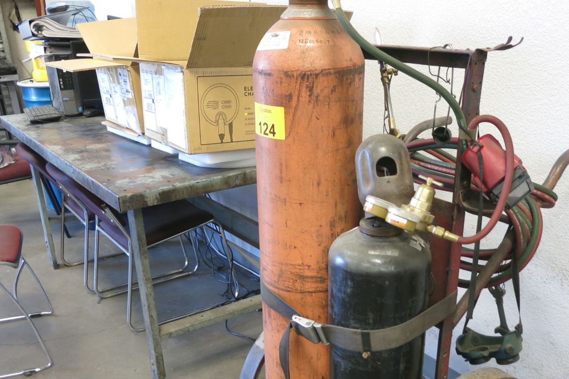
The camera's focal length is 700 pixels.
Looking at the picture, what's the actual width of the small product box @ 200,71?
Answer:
roughly 0.38 m
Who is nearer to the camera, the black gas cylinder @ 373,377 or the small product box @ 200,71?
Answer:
the black gas cylinder
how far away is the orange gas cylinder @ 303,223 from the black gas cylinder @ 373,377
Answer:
roughly 0.39 m
